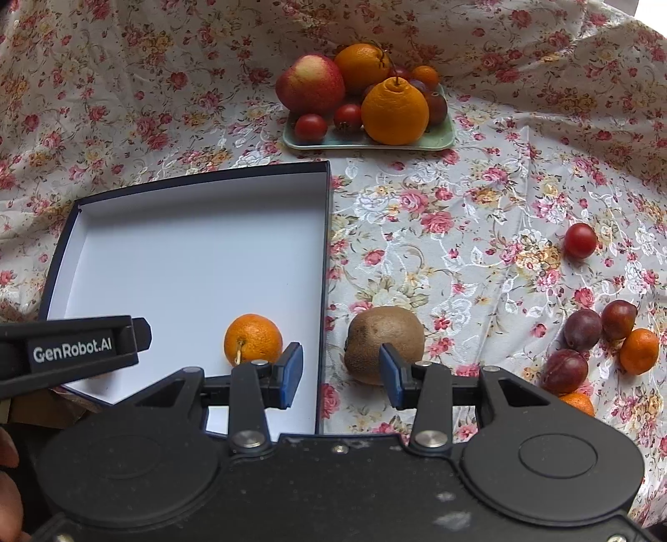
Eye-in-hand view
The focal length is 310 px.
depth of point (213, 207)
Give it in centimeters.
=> 27.6
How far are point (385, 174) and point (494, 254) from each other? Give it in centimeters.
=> 12.4
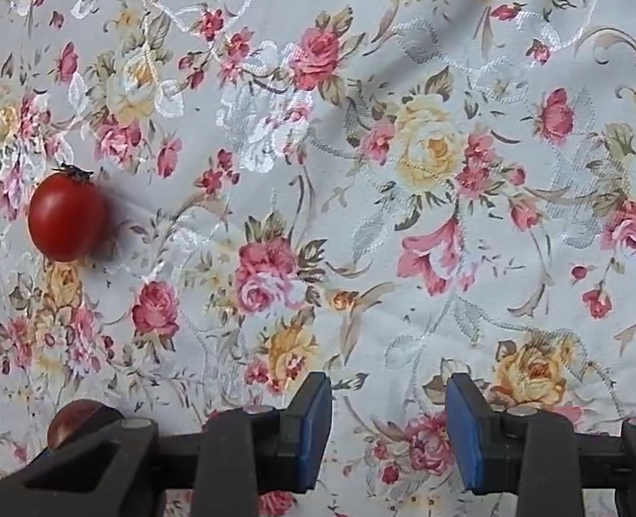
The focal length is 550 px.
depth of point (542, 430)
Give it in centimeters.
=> 8.4
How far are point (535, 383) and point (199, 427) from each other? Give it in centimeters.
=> 13.1
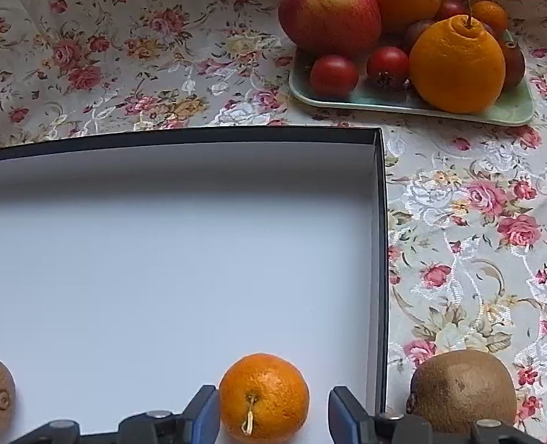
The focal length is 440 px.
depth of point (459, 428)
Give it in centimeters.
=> 15.1
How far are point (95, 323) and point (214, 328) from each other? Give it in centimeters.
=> 7.2
